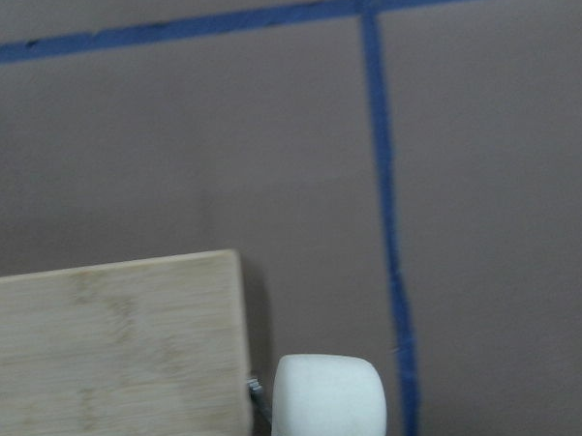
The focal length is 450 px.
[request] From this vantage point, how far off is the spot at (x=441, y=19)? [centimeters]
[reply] Around 24 centimetres.
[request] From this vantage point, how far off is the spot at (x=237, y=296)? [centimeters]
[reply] Around 21 centimetres.
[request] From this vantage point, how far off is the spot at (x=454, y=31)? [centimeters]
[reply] Around 24 centimetres.
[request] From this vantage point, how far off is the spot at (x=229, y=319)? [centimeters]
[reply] Around 21 centimetres.
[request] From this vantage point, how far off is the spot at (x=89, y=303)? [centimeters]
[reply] Around 21 centimetres.
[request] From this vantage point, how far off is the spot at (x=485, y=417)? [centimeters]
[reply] Around 23 centimetres.
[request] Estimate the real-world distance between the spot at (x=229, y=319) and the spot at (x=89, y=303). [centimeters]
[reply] Around 6 centimetres.
